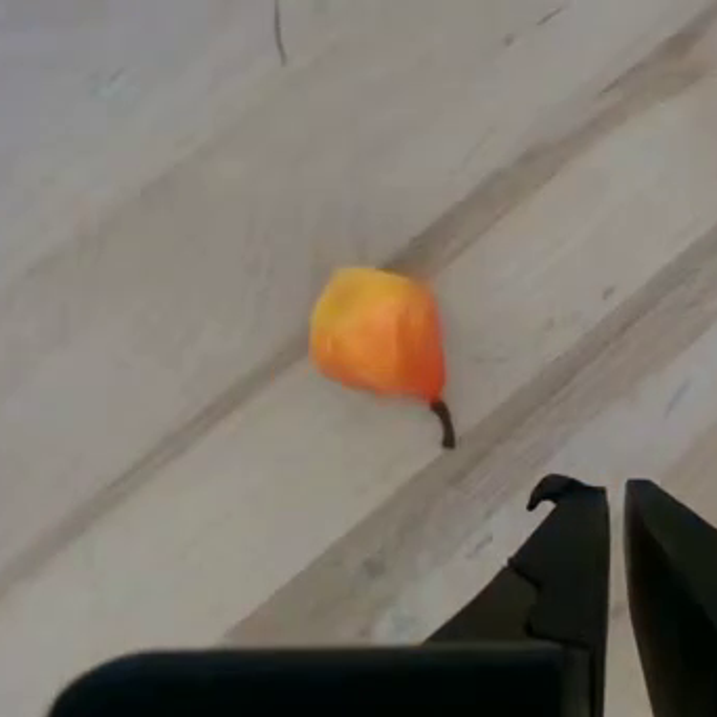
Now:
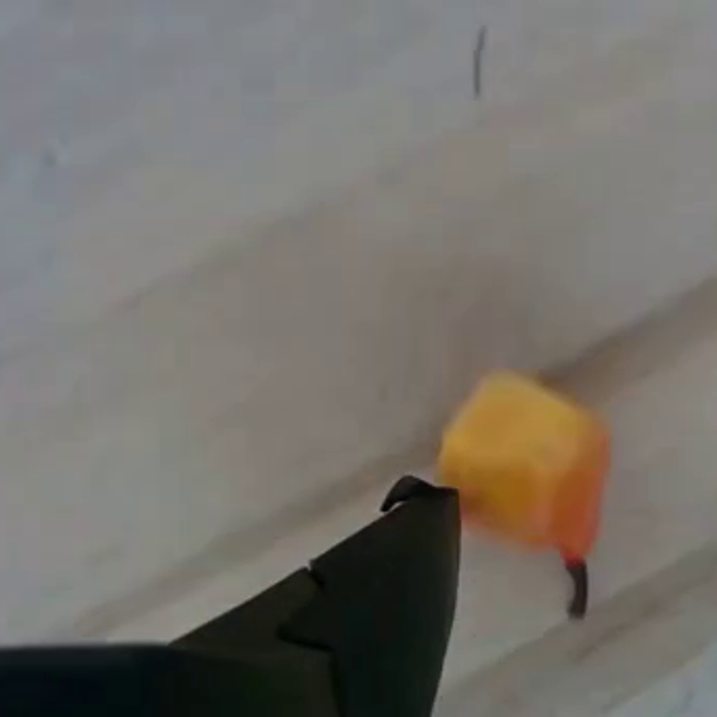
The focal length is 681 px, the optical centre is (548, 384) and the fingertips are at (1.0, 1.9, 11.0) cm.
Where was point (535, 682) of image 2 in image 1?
[429, 505]
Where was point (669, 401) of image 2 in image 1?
[483, 269]
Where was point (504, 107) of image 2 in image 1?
[307, 68]
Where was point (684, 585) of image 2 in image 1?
[527, 410]
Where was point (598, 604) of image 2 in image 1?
[464, 436]
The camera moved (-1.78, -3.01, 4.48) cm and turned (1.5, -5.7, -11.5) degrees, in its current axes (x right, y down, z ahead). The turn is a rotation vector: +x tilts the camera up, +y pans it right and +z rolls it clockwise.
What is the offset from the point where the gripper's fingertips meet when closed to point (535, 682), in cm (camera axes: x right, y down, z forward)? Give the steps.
In image 1: (429, 505)
Lens distortion: small
With the camera's turn undone = (429, 505) rotated by (-1.5, 5.7, 11.5) degrees = (474, 502)
Shift in y = 502 − 682 = -180 px
Pixels from centre = 502 − 384 = 118 px
Depth = (focal length × move down − pixels from centre × move ahead) ÷ shift = (681 × (-3.01) − 118 × 4.48) ÷ (-180) = (-2049.81 − 528.64) ÷ (-180) = -2578.45 ÷ (-180) = 14.3 cm
Right of the camera = (x − centre x) × depth ÷ focal length = (535 − 548) × 14.3 ÷ 681 = -0.3 cm
Down from the camera = (y − centre y) × depth ÷ focal length = (682 − 384) × 14.3 ÷ 681 = 6.3 cm
Offset = (right, down, depth) − fingertips = (-0.3, 6.3, 14.3) − (1.0, 1.9, 11.0) = (-1.3, 4.4, 3.3) cm
Between the fingers? no
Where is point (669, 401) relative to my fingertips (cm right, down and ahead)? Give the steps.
In image 1: (483, 269)
Lens distortion: small
With the camera's turn undone = (483, 269) rotated by (-1.5, 5.7, 11.5) degrees = (573, 284)
Shift in y = 284 − 401 = -117 px
Pixels from centre = 284 − 384 = -100 px
Depth = (focal length × move down − pixels from centre × move ahead) ÷ shift = (681 × (-3.01) − (-100) × 4.48) ÷ (-117) = (-2049.81 − (-448)) ÷ (-117) = -1601.81 ÷ (-117) = 13.7 cm
Right of the camera = (x − centre x) × depth ÷ focal length = (669 − 548) × 13.7 ÷ 681 = 2.4 cm
Down from the camera = (y − centre y) × depth ÷ focal length = (401 − 384) × 13.7 ÷ 681 = 0.3 cm
Offset = (right, down, depth) − fingertips = (2.4, 0.3, 13.7) − (1.0, 1.9, 11.0) = (1.4, -1.6, 2.7) cm
Between the fingers? no
